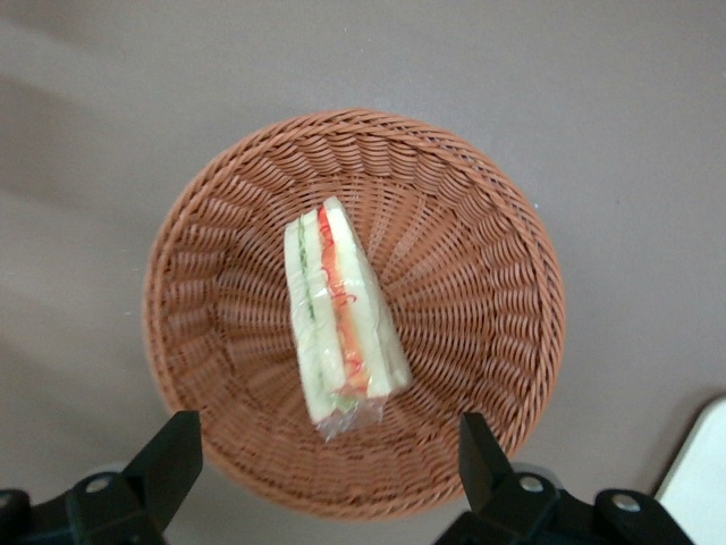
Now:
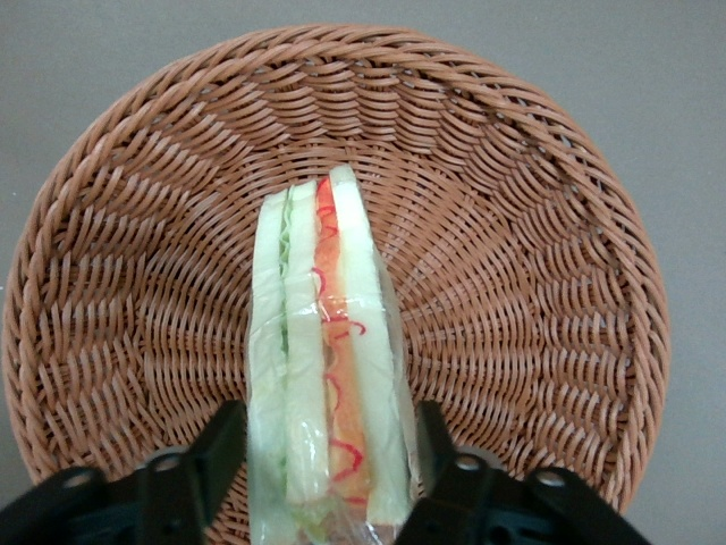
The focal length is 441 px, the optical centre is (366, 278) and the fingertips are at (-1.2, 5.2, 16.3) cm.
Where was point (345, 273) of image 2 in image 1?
[340, 267]
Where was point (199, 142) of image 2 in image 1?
[238, 199]
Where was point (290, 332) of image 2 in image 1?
[314, 306]
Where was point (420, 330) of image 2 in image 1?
[403, 295]
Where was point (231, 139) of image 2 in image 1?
[257, 192]
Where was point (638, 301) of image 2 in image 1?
[533, 253]
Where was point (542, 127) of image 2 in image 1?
[450, 154]
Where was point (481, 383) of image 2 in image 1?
[452, 323]
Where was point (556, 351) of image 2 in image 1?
[500, 293]
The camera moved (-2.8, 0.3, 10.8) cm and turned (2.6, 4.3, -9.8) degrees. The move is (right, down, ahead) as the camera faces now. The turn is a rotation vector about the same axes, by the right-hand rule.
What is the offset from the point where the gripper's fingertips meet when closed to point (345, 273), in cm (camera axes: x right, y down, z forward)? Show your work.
Match in image 1: (340, 267)
Lens distortion: small
With the camera's turn undone = (340, 267) rotated by (-2.6, -4.3, 9.8) degrees = (307, 280)
Disparity in x = 307 - 345 = -38 px
Pixels from centre = 307 - 366 = -59 px
Depth = (focal length * move right - pixels from centre * move ahead) / disparity = (441 * (-2.8) - (-59) * 10.8) / (-38) = (-1234.8 - (-637.2)) / (-38) = -597.6 / (-38) = 15.7 cm
Right of the camera = (x - centre x) * depth / focal length = (345 - 366) * 15.7 / 441 = -0.7 cm
Down from the camera = (y - centre y) * depth / focal length = (273 - 278) * 15.7 / 441 = -0.2 cm
From the fingertips = (right, down, depth) - fingertips = (-0.7, -0.2, 15.7) - (-1.2, 5.2, 16.3) = (0.5, -5.4, -0.6) cm
Would the fingertips close on that exact spot? no
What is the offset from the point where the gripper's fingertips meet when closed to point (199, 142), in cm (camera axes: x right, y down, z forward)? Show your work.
Match in image 1: (238, 199)
Lens distortion: small
With the camera's turn undone = (238, 199) rotated by (-2.6, -4.3, 9.8) degrees = (217, 194)
Disparity in y = 194 - 142 = 52 px
Pixels from centre = 194 - 278 = -84 px
Depth = (focal length * move down - pixels from centre * move ahead) / disparity = (441 * 0.3 - (-84) * 10.8) / 52 = (132.3 - (-907.2)) / 52 = 1039.5 / 52 = 20.0 cm
Right of the camera = (x - centre x) * depth / focal length = (199 - 366) * 20.0 / 441 = -7.6 cm
Down from the camera = (y - centre y) * depth / focal length = (142 - 278) * 20.0 / 441 = -6.2 cm
From the fingertips = (right, down, depth) - fingertips = (-7.6, -6.2, 20.0) - (-1.2, 5.2, 16.3) = (-6.4, -11.4, 3.7) cm
Would the fingertips close on that exact spot? no
